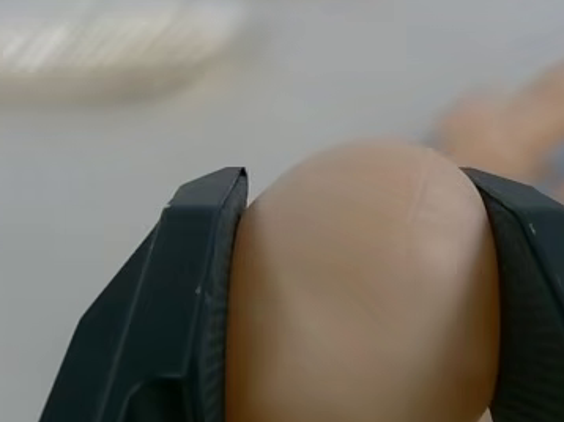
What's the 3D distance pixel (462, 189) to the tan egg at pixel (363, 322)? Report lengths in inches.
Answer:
1.0
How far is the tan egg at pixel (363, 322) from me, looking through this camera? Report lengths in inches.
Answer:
2.9
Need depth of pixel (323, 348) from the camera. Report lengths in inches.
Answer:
2.9
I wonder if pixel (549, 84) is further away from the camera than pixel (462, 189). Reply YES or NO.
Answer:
YES
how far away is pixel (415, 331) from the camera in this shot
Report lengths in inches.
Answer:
2.9
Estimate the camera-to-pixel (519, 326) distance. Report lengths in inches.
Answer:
2.9
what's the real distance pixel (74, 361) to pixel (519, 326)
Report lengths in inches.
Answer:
1.9
